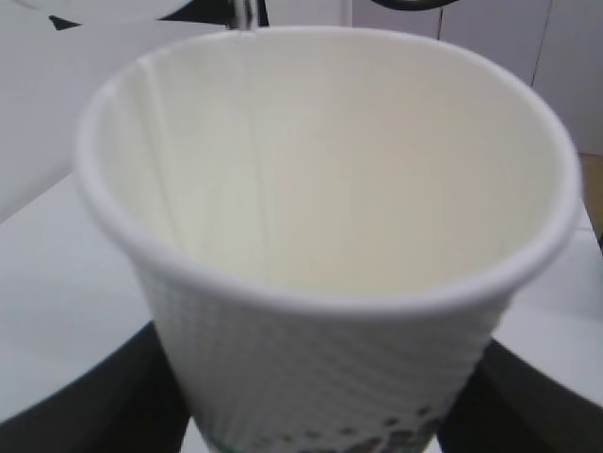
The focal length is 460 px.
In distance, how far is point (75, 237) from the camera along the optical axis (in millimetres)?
468

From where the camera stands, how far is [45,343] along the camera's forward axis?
1.164ft

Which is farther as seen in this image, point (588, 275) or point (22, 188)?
point (22, 188)

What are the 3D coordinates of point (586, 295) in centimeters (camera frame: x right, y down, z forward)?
(22.3, 6.6, 36.6)

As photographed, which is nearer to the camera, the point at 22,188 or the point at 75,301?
the point at 75,301

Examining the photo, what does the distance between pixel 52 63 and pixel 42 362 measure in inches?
13.89

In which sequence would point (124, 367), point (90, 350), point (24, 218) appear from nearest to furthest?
point (124, 367) < point (90, 350) < point (24, 218)

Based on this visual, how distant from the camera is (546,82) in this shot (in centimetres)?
144.9

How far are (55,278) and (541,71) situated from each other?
1.48 m

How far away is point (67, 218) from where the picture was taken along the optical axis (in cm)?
49.9

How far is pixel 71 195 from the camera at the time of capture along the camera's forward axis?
53.9 cm

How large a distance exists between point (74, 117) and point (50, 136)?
4.2 centimetres

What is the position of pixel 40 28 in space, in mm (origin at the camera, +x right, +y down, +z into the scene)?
(-286, -200, 512)

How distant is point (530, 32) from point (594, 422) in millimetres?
1599

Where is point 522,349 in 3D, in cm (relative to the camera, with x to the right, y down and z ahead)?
(15.5, 9.7, 32.8)

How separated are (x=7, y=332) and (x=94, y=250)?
0.347 ft

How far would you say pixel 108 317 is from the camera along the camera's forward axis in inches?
14.70

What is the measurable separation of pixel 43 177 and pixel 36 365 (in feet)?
0.94

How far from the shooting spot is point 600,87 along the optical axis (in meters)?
1.42

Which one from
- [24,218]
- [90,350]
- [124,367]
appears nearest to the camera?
[124,367]

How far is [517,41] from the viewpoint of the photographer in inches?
56.04

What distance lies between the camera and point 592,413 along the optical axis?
65 millimetres

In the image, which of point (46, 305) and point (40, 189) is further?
point (40, 189)
